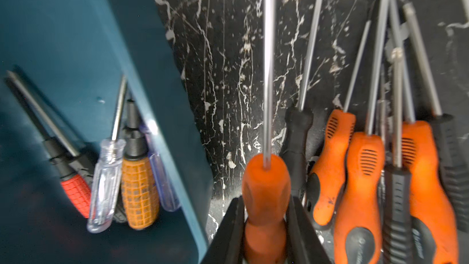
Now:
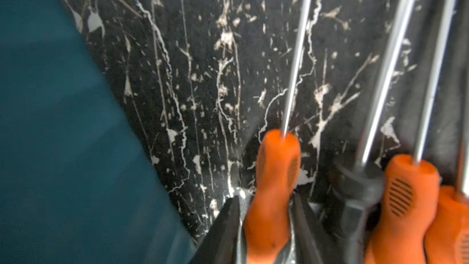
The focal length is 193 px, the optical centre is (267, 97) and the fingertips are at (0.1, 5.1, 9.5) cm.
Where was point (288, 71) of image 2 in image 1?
[280, 66]
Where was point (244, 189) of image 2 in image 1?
[251, 144]
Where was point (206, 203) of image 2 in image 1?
[224, 155]
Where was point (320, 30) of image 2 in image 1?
[298, 44]
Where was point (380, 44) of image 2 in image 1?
[329, 53]
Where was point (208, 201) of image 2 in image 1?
[225, 153]
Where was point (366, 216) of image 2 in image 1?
[304, 137]
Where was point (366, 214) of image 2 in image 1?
[304, 136]
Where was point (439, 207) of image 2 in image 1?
[352, 135]
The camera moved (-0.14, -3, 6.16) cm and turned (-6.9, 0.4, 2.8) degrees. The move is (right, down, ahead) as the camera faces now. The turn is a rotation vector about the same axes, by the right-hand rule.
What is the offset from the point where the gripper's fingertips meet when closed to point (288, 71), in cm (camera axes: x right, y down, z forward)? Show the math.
In image 1: (280, 66)
Lens distortion: small
Without the rotation = (280, 66) rotated by (6.9, -0.4, -2.8) degrees = (277, 41)
Shift in y = 41 - 71 = -30 px
Pixels from centre = 41 - 97 = -56 px
Depth = (focal length · move down - pixels from centre · move ahead) / shift = (193 · (-3) - (-56) · 6.16) / (-30) = (-579 - (-344.96)) / (-30) = -234.04 / (-30) = 7.8 cm
Right of the camera = (x - centre x) · depth / focal length = (288 - 267) · 7.8 / 193 = 0.8 cm
Down from the camera = (y - centre y) · depth / focal length = (71 - 97) · 7.8 / 193 = -1.1 cm
From the fingertips = (right, down, depth) - fingertips = (0.8, -1.1, 7.8) - (0.1, 5.1, 9.5) = (0.7, -6.2, -1.7) cm
Between the fingers? no
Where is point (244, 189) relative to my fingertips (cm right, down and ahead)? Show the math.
In image 1: (251, 144)
Lens distortion: small
Without the rotation = (251, 144) rotated by (6.9, -0.4, -2.8) degrees = (252, 121)
Shift in y = 121 - 189 = -68 px
Pixels from centre = 121 - 97 = 24 px
Depth = (focal length · move down - pixels from centre · move ahead) / shift = (193 · (-3) - 24 · 6.16) / (-68) = (-579 - 147.84) / (-68) = -726.84 / (-68) = 10.7 cm
Right of the camera ≈ -1.3 cm
Down from the camera ≈ 4.8 cm
From the fingertips = (right, down, depth) - fingertips = (-1.3, 4.8, 10.7) - (0.1, 5.1, 9.5) = (-1.4, -0.3, 1.2) cm
Between the fingers? maybe
